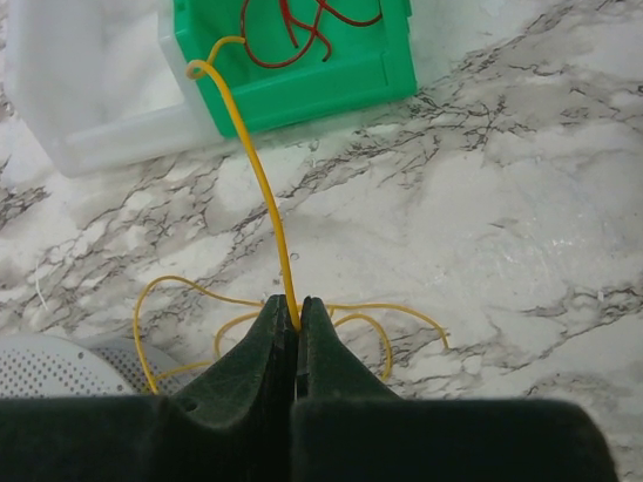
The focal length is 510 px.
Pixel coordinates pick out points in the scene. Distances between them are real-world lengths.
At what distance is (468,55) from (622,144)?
10.0 centimetres

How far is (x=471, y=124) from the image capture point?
29.7cm

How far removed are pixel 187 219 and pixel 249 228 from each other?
0.154 feet

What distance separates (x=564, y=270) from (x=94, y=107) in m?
0.33

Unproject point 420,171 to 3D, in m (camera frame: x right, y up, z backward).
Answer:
(0.058, 0.041, -0.301)

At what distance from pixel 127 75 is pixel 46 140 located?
8.6 centimetres

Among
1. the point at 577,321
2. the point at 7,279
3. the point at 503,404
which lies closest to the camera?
the point at 503,404

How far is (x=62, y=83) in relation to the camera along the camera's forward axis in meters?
0.34

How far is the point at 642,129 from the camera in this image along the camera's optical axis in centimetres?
26.9

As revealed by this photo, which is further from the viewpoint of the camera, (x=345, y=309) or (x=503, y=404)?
(x=345, y=309)

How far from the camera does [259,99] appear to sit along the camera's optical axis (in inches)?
11.63

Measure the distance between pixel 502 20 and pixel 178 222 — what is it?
241 mm

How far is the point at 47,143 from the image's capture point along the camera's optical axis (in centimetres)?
32.9

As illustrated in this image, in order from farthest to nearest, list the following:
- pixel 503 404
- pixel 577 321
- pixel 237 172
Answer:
1. pixel 237 172
2. pixel 577 321
3. pixel 503 404

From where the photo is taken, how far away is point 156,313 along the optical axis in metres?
0.34

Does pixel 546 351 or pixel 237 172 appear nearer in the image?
pixel 546 351

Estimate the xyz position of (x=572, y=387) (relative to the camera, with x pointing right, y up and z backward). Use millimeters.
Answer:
(127, -74, -256)

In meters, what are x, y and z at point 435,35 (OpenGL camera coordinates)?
(0.071, 0.127, -0.315)

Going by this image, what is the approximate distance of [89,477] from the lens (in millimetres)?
31

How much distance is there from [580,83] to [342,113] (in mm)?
138

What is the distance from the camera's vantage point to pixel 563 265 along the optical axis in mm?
268

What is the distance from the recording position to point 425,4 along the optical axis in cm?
32.1

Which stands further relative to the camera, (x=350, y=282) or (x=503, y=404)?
(x=350, y=282)
